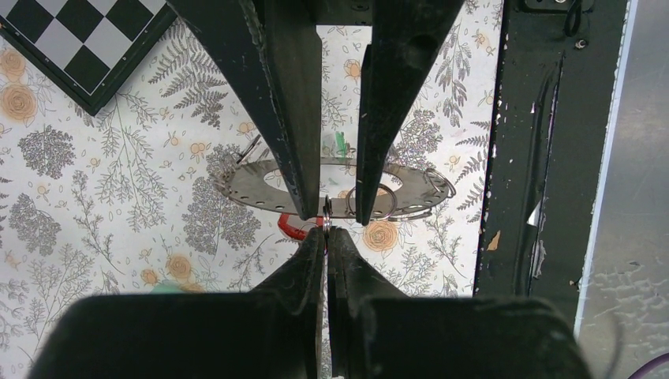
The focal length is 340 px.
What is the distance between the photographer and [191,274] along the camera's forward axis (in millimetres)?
400

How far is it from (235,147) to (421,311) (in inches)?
14.53

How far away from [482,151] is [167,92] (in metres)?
0.35

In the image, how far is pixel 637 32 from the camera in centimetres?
34.8

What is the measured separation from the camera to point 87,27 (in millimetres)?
338

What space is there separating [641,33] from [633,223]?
204 millimetres

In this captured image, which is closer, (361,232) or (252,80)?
(252,80)

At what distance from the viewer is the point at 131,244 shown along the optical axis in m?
0.40

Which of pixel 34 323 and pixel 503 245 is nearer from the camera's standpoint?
pixel 503 245

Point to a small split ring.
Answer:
[326, 215]

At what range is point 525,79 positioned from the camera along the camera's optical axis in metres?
0.36

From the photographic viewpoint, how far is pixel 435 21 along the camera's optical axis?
2.81 inches

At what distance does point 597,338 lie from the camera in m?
0.40

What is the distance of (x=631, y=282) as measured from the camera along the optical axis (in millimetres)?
392

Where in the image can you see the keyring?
(244, 185)

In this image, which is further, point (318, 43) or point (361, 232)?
point (361, 232)

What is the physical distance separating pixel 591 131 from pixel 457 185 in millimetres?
153

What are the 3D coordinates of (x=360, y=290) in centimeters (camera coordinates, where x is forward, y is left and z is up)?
(7.9, -0.6, -2.3)

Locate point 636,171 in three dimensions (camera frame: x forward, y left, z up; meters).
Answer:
(0.372, -0.333, 0.024)
